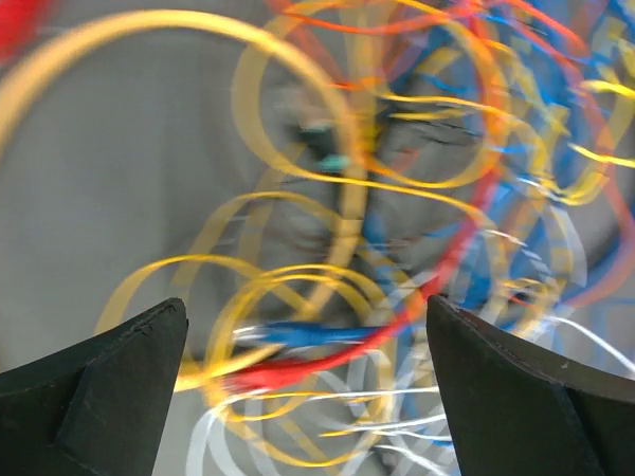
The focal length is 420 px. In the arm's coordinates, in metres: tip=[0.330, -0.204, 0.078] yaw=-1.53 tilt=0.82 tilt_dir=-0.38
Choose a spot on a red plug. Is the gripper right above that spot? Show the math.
Red plug: pixel (1, 26)
Spot straight below the gripper: (257, 279)
Gap right in the picture ~ -0.095 m
Gap up in the picture ~ 0.100 m
Picture right, in the arm's axes = (cos(yaw), sin(yaw)) = (cos(-1.53), sin(-1.53)) = (0.041, -0.999)
Picture up, in the arm's axes = (-sin(yaw), cos(yaw)) = (0.999, 0.041)
Move = gap right * picture right + gap up * picture up = -0.095 * (0.041, -0.999) + 0.100 * (0.999, 0.041) = (0.096, 0.099) m
Target = tip + move = (0.330, -0.204) + (0.096, 0.099) = (0.426, -0.105) m
Length of the move = sqrt(0.096**2 + 0.099**2) = 0.138 m
Lined up (within 0.02 m)? 0.138 >= 0.02, so no
